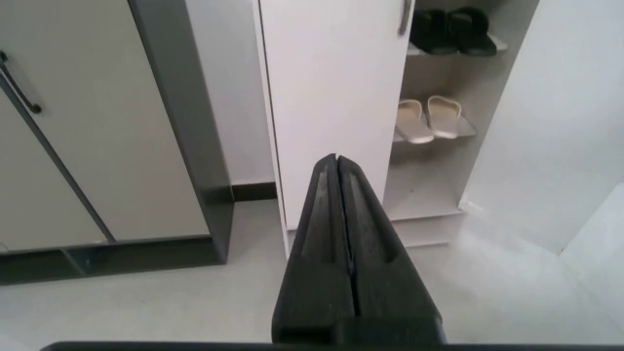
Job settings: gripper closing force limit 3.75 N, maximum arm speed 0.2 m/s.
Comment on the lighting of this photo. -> The scene is brightly lit, with the floor and the white surfaces at the right looking washed out.
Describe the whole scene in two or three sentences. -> Two dark gripper fingers extend up from the bottom edge over a light floor. Ahead is a white cabinet with a dark pair of slippers on an upper shelf and a pale pair on the shelf below. To the left stands another pale cabinet with grey side panels and a dark handle.
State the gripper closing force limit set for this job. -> The gripper closing force limit is 3.75 N.
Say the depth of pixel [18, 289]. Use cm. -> That's 100.0 cm.
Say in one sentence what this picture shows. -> A dark gripper points across a pale floor toward white cabinets, one of which has open shelves holding two pairs of slippers.
